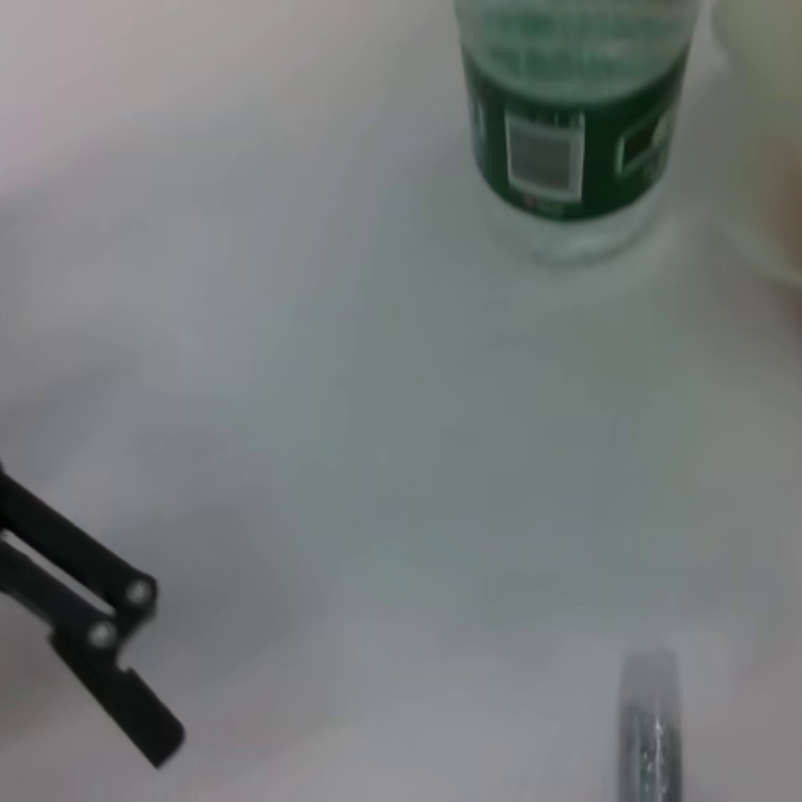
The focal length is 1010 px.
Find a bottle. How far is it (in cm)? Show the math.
Location: (577, 117)
Endpoints: (472, 131), (674, 131)
Apparent size = 674 - 472 = 202 px
True size: about 5.5 cm
Distance from the camera = focal length * true size / apparent size = 1010 * 5.5 / 202 = 27.5 cm
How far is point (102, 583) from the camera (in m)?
0.210
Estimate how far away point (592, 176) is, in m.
0.273
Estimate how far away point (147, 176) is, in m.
0.349
